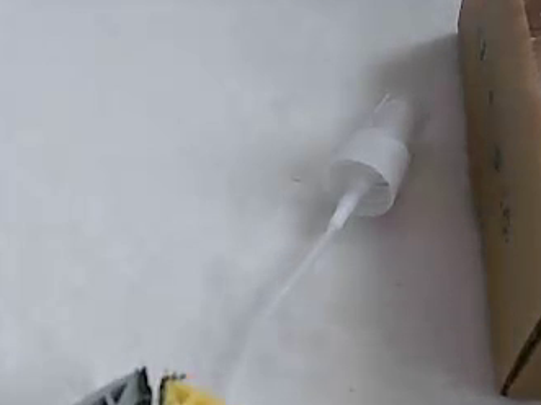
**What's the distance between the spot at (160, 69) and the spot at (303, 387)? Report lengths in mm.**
Just about 143 mm.

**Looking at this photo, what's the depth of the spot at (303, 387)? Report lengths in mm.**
The depth is 203 mm.

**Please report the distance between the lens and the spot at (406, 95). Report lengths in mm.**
Maybe 280 mm.

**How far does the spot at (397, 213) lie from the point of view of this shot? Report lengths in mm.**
The depth is 243 mm.

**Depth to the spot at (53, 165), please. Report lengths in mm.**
Looks like 254 mm.

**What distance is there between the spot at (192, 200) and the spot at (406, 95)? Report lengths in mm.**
Roughly 92 mm.

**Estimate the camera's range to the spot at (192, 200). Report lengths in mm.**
Estimated at 244 mm.

